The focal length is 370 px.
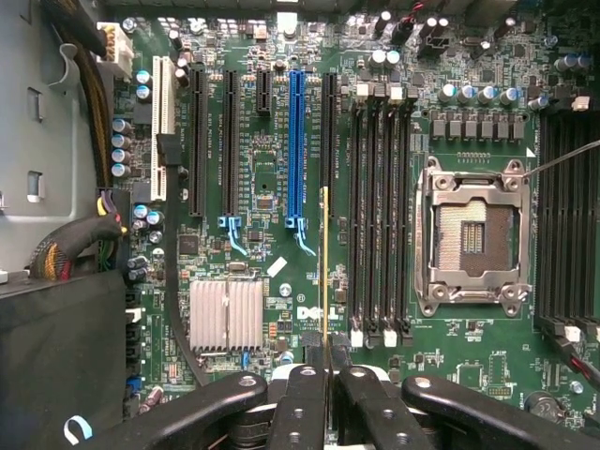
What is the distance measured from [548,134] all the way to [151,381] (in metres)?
0.302

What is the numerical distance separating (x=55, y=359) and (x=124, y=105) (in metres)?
0.155

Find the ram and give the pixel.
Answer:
(325,272)

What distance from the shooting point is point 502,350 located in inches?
9.56

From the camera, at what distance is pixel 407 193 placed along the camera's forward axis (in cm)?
23.4

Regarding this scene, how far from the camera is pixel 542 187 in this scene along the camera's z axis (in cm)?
23.8

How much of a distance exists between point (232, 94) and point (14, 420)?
187 mm

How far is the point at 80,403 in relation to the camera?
162 millimetres

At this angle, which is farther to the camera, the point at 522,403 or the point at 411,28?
the point at 522,403

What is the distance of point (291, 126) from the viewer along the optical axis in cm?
22.7

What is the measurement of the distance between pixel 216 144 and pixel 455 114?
0.155m

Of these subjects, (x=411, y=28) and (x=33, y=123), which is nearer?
(x=33, y=123)

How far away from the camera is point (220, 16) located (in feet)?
0.760

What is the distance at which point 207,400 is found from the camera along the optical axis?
0.091 m

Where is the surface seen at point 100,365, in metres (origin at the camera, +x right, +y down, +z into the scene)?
(-0.098, 0.067, 0.181)

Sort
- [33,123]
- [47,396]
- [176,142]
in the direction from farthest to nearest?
[176,142] → [33,123] → [47,396]

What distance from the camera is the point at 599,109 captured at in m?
0.223

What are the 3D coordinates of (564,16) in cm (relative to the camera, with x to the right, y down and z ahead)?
(17.5, -14.0, 24.0)
